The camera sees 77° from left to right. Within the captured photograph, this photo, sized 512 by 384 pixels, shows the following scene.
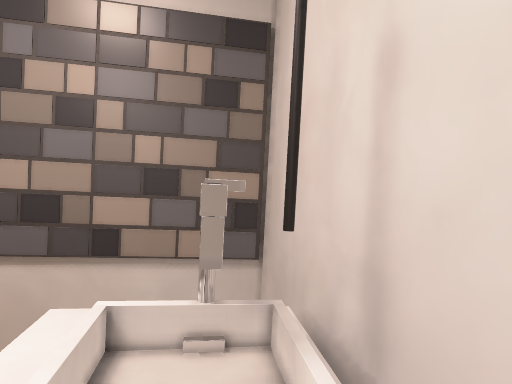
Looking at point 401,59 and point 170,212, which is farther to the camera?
point 170,212

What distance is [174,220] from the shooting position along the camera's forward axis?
1719 mm

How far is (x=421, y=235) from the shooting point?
0.531 meters

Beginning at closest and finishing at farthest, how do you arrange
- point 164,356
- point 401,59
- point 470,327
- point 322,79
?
point 470,327 < point 401,59 < point 164,356 < point 322,79

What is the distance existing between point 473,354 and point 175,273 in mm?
1550

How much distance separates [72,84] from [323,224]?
1.449 m

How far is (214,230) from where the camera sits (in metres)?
0.595

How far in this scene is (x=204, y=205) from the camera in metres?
0.590

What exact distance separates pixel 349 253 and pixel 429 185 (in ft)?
1.031

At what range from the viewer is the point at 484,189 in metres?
0.417

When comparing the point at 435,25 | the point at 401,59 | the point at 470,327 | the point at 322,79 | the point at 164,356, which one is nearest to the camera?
the point at 470,327

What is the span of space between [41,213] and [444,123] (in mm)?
1781

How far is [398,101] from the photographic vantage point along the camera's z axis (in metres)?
0.613

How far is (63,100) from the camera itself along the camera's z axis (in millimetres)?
1606

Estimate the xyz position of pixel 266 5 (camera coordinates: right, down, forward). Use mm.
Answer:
(59, -1044, 1790)

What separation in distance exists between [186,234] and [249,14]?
4.146ft

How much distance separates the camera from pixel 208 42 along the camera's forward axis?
171.1 centimetres

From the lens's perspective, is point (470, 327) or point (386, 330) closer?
point (470, 327)

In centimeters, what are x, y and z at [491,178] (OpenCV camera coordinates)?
(30.0, -1.7, 40.7)

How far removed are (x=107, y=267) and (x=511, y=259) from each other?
1.753 metres

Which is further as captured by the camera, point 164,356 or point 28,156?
point 28,156

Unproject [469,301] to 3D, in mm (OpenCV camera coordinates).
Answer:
(288, 148, 431)

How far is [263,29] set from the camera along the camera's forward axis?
1.756m
